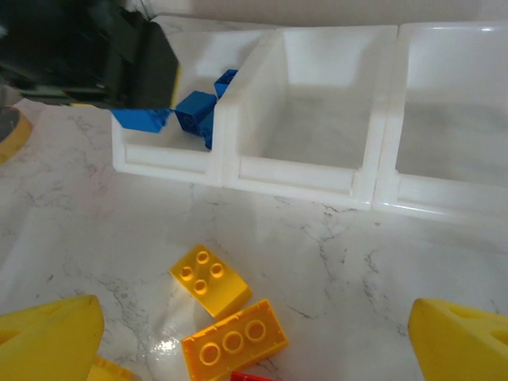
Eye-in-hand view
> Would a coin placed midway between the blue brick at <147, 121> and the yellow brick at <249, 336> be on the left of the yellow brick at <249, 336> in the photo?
Yes
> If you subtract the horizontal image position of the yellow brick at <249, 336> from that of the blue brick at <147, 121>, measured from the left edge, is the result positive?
No
